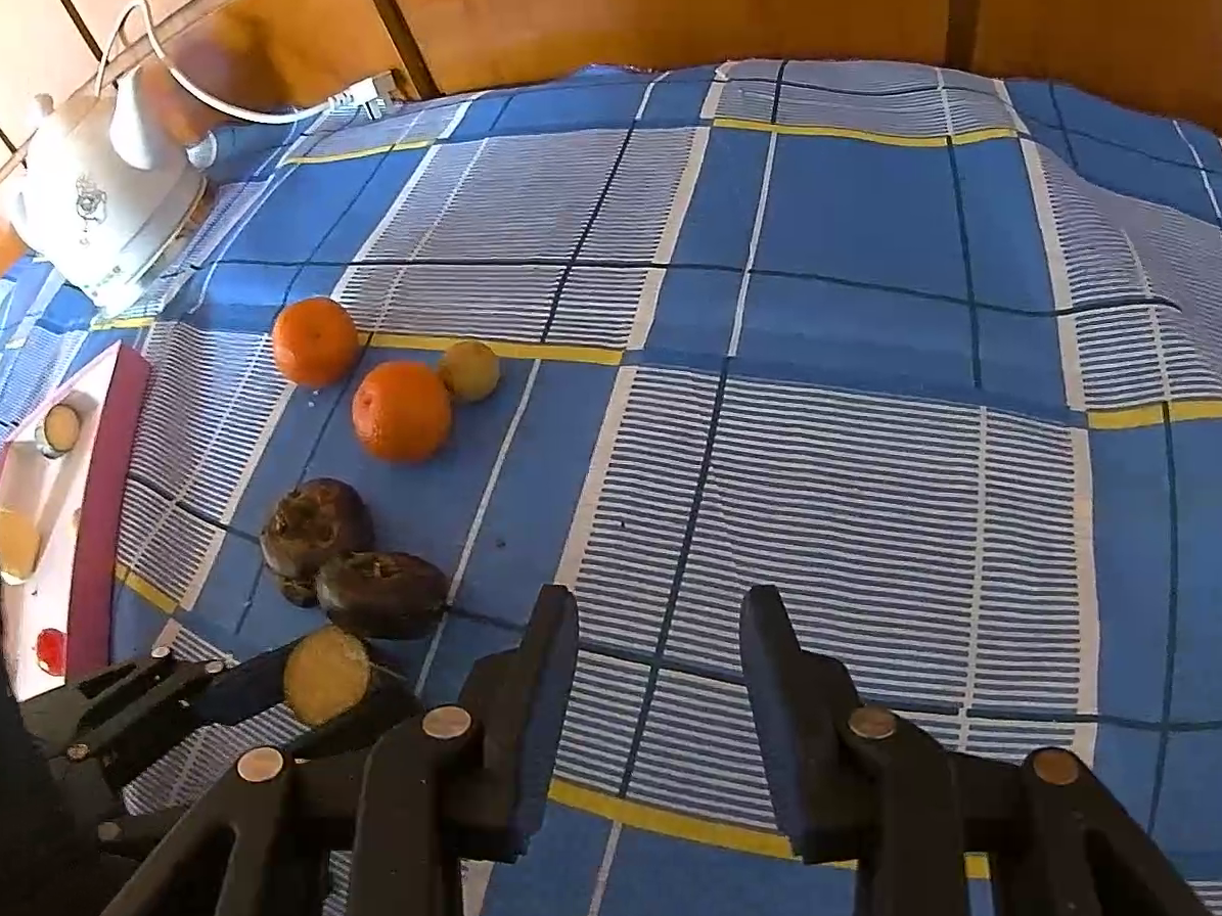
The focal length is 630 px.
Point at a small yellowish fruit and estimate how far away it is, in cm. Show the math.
Location: (468, 369)
Edges: (456, 342), (484, 398)
Span in pixels = √((484 − 456)² + (398 − 342)²) = 63 px
Physical span ≈ 2.5 cm
Depth = focal length × physical span / span in pixels = 630 × 2.5 / 63 = 25.0 cm
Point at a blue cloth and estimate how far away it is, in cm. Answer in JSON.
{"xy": [1093, 424], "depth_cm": 18.8}
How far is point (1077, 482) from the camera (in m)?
0.181
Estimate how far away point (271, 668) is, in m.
0.168
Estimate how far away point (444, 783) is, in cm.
6.6
